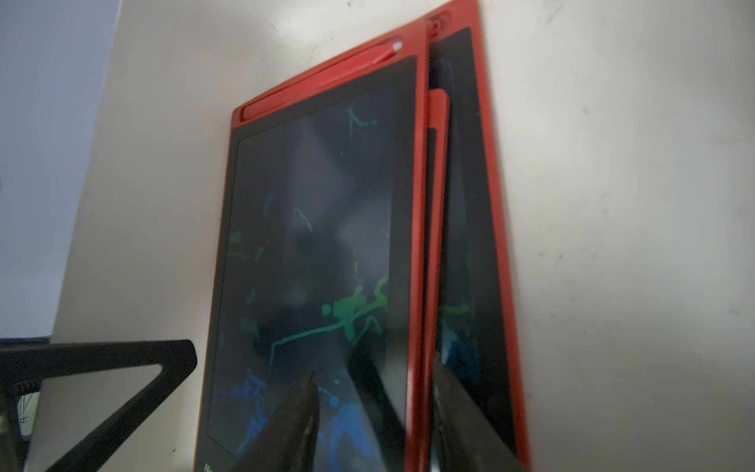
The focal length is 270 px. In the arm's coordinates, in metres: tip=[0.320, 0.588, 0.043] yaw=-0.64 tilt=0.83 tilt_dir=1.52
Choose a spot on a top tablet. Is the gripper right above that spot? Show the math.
Top tablet: pixel (317, 204)
Going straight down, the gripper lands at: (376, 380)
Error right in the image ≈ -0.034 m
Error up in the image ≈ 0.067 m
Image right, in the arm's axes = (cos(yaw), sin(yaw)) = (cos(-0.64), sin(-0.64)) = (0.802, -0.597)
Image up, in the arm's axes = (-sin(yaw), cos(yaw)) = (0.597, 0.802)
Move = error right * image right + error up * image up = -0.034 * (0.802, -0.597) + 0.067 * (0.597, 0.802) = (0.013, 0.074) m
New position = tip + move = (0.320, 0.588) + (0.013, 0.074) = (0.333, 0.662) m
Distance to move = sqrt(0.013^2 + 0.074^2) = 0.075 m
Lined up (within 0.02 m)? 0.075 >= 0.02, so no
